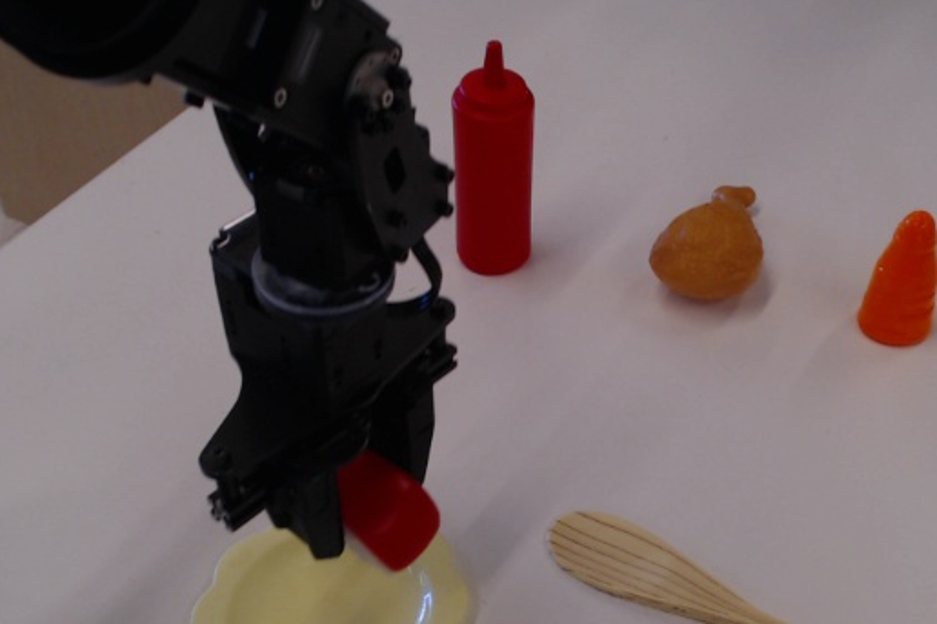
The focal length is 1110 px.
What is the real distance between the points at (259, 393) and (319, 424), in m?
0.023
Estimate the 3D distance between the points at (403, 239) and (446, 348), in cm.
8.7
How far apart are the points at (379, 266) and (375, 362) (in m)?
0.038
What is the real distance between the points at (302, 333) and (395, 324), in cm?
5.5
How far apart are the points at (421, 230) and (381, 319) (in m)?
0.035
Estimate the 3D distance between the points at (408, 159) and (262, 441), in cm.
9.7
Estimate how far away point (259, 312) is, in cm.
32.6
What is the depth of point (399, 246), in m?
0.304
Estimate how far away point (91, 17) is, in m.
0.185
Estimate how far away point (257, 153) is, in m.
0.299
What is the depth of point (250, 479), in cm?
34.1
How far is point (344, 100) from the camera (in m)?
0.256
